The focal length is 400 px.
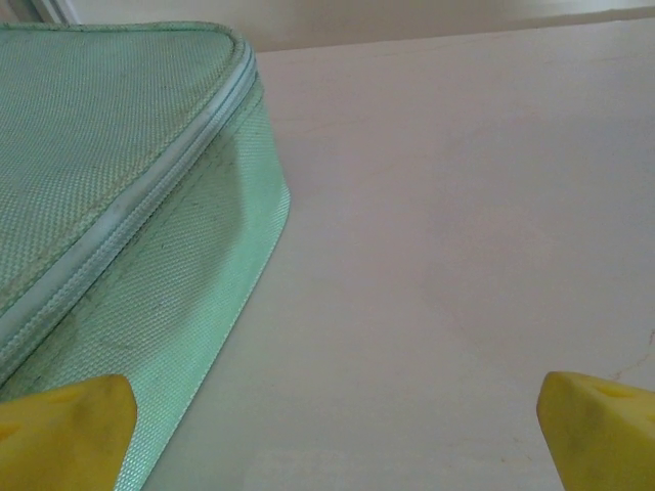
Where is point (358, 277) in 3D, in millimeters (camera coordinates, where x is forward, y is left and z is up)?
(199, -15, -16)

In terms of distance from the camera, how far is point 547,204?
0.218 meters

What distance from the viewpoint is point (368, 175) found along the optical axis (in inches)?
9.86

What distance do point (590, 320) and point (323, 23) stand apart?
360 millimetres

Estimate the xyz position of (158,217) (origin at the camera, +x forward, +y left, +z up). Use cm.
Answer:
(12.9, 5.5, 0.9)

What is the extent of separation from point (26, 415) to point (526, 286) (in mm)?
185

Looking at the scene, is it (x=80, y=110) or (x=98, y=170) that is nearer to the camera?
(x=98, y=170)

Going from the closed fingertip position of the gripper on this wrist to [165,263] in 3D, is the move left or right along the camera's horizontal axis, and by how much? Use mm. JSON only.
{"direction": "left", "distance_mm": 56}

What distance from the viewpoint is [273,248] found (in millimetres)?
218

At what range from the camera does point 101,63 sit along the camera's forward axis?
0.182m

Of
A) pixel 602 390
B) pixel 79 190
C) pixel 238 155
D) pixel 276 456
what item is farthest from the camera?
pixel 238 155

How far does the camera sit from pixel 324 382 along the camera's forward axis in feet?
0.540

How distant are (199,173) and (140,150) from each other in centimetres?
2.2

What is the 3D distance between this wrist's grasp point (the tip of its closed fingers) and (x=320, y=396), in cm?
7.2

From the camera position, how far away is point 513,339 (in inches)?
6.61

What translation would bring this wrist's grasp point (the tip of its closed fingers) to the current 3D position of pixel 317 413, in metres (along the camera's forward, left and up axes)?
(0.063, 0.006, -0.031)

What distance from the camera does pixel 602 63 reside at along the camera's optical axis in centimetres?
31.2

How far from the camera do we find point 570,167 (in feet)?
0.775

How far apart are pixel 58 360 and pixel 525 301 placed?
0.577 feet

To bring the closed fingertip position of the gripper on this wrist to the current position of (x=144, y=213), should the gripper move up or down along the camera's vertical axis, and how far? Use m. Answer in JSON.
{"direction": "up", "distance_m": 0.045}

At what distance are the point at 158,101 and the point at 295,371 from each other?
0.120 m

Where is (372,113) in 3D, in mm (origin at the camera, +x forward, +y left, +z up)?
(299, -33, 98)

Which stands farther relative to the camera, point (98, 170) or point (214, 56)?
point (214, 56)

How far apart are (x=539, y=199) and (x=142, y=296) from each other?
0.667ft

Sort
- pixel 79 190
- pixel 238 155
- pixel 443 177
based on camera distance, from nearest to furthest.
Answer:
1. pixel 79 190
2. pixel 238 155
3. pixel 443 177

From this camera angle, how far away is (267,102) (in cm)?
32.7

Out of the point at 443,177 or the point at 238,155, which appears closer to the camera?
the point at 238,155
